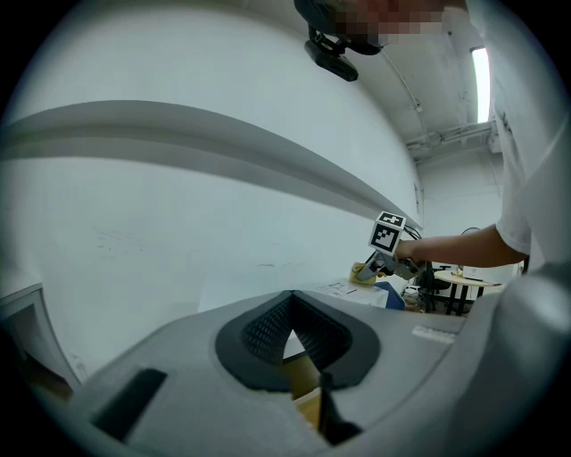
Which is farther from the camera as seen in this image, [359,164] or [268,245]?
[359,164]

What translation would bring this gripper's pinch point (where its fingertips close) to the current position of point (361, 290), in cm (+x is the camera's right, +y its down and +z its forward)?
(19.2, 11.2, 19.9)

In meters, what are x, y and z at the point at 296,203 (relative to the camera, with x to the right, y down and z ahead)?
(0.056, -0.123, 0.684)

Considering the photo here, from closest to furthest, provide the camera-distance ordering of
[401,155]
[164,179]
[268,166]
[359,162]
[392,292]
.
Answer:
[164,179]
[268,166]
[359,162]
[392,292]
[401,155]

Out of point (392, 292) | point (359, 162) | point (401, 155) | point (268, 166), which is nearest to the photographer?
point (268, 166)

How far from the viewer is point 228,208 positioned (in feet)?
1.700

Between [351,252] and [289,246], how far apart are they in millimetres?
520

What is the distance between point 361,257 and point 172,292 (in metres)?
1.182

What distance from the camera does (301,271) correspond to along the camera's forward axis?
67.5 cm

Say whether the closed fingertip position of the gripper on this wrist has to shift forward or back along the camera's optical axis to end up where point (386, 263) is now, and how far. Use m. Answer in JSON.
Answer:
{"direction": "forward", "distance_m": 0.152}

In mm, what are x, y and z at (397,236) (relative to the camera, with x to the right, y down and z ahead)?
(237, 18, 238)

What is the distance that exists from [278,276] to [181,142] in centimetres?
73.2

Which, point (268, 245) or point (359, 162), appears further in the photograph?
point (359, 162)

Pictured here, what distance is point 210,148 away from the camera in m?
0.481

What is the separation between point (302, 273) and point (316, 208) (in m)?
0.367

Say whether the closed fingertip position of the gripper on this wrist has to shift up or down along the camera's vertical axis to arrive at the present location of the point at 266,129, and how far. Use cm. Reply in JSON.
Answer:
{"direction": "up", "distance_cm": 41.7}

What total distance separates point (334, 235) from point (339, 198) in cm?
25.4

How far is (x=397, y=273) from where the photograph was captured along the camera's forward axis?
26.3 centimetres

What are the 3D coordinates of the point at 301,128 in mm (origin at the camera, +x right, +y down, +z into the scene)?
(66, -426, 503)

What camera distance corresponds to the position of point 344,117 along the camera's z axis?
2.207 ft

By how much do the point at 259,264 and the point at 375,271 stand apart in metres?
0.440

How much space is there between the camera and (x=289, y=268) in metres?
0.642

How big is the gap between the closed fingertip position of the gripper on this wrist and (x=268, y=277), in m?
0.514

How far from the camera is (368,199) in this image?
1031mm

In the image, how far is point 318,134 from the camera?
554mm

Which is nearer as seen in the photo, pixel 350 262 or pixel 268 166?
pixel 268 166

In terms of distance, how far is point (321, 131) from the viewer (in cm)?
56.3
